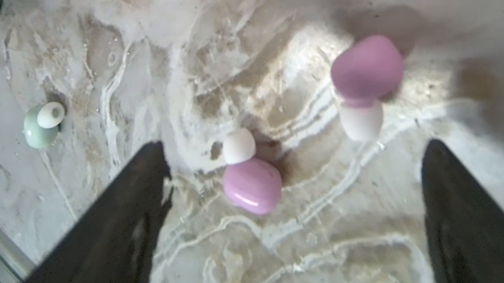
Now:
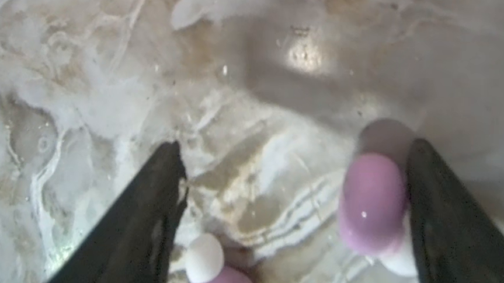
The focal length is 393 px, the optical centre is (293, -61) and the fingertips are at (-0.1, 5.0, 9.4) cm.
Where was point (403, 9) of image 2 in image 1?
out of view
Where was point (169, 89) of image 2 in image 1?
out of view
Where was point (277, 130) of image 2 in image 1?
[300, 26]
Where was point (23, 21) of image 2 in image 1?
out of view
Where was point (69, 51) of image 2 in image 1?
out of view
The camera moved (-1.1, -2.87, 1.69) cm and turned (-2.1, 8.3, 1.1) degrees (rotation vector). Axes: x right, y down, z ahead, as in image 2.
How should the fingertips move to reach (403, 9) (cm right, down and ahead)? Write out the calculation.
In image 1: out of view, so can't triangulate
Estimated depth ≈ 9.0 cm
Right of the camera = (x - centre x) × depth / focal length = (403 - 293) × 9.0 / 393 = 2.5 cm
Down from the camera = (y - centre y) × depth / focal length = (9 - (-61)) × 9.0 / 393 = 1.6 cm
From the fingertips = (right, down, depth) - fingertips = (2.5, 1.6, 9.0) - (-0.1, 5.0, 9.4) = (2.6, -3.4, -0.4) cm
Between the fingers? no
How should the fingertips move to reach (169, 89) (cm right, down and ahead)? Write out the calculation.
In image 1: out of view, so can't triangulate
Estimated depth ≈ 12.4 cm
Right of the camera ≈ -3.9 cm
Down from the camera ≈ 4.4 cm
From the fingertips = (right, down, depth) - fingertips = (-3.9, 4.4, 12.4) - (-0.1, 5.0, 9.4) = (-3.8, -0.6, 3.0) cm
Between the fingers? no
